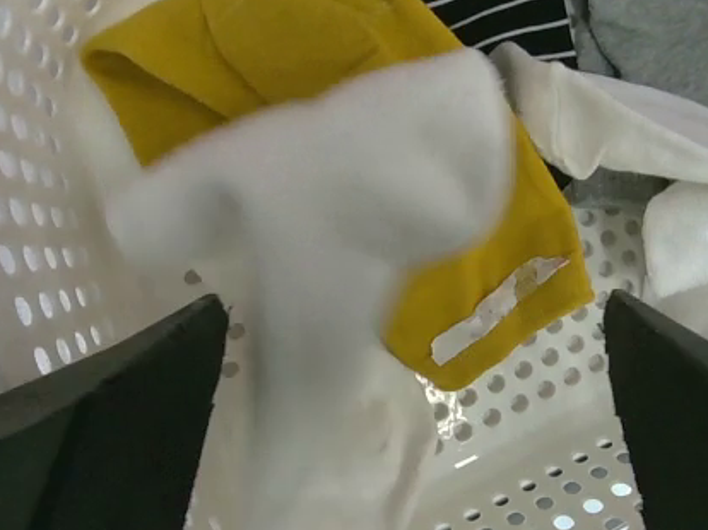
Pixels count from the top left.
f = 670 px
Need depth of the point at (671, 467) from the camera. Use a full sentence.
The z-distance from the camera to the point at (671, 467) is 109 millimetres.

So which is further, the point at (577, 146) or the point at (158, 358)? Use a full sentence.
Out of the point at (577, 146) and the point at (158, 358), the one further from the camera is the point at (577, 146).

How far away from the viewer does the point at (459, 41) sit? Use a full sentence.
The range from the camera to the point at (459, 41) is 200 millimetres.

Which has the larger distance to the camera, the point at (67, 471) or the point at (517, 241)? Use a full sentence.
Of the pair the point at (67, 471) and the point at (517, 241), the one farther out is the point at (517, 241).

How much distance separates the camera from the point at (190, 392)? Use a full sentence.
The point at (190, 392) has a depth from the camera of 132 millimetres.

Please estimate how far the point at (190, 392) lies from the point at (459, 41). Use a full sentence.
The point at (459, 41) lies at a distance from the point at (190, 392) of about 131 millimetres.

